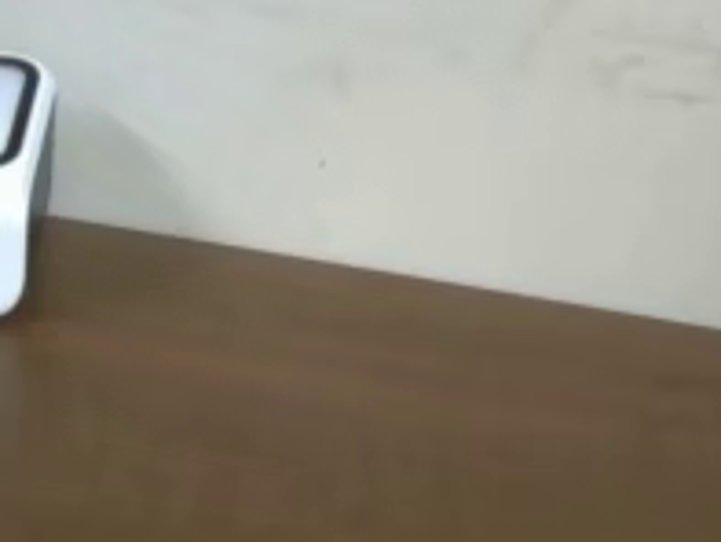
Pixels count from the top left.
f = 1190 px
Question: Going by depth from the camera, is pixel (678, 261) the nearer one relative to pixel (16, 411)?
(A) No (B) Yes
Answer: A

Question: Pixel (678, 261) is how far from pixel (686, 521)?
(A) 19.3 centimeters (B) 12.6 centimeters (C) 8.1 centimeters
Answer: A

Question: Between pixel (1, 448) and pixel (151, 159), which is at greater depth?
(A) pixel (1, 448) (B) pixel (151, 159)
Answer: B

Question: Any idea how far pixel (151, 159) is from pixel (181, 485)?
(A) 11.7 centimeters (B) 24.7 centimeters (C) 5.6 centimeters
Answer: B

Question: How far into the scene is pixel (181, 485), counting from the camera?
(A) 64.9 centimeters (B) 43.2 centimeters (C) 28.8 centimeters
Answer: B

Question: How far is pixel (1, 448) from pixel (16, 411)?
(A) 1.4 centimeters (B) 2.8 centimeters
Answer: B

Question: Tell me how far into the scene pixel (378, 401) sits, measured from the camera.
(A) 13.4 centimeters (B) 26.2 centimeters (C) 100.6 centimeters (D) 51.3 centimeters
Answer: D

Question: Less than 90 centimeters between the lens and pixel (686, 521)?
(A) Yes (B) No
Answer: A

